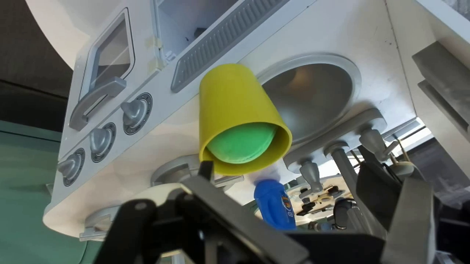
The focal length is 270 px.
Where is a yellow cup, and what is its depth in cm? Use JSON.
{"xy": [235, 103], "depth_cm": 20.4}
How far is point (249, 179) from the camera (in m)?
0.452
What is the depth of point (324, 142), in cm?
38.3
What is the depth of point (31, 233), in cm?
160.8
